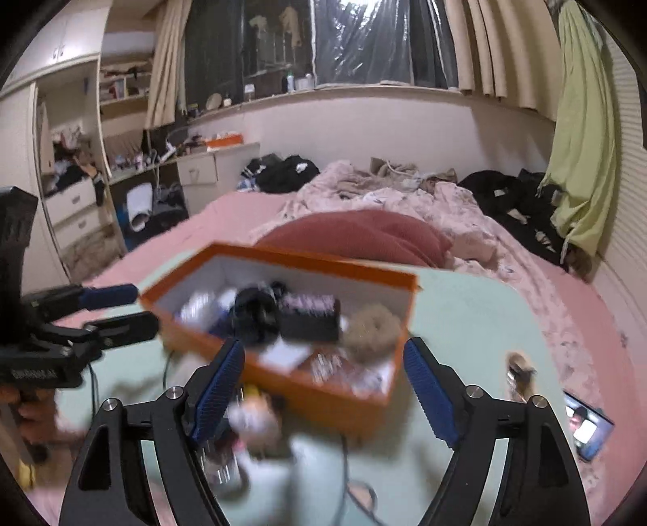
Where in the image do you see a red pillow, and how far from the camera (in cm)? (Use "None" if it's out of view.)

x=356, y=236, 38.0 cm

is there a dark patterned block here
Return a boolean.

true

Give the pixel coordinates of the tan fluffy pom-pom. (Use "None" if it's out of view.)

x=372, y=327

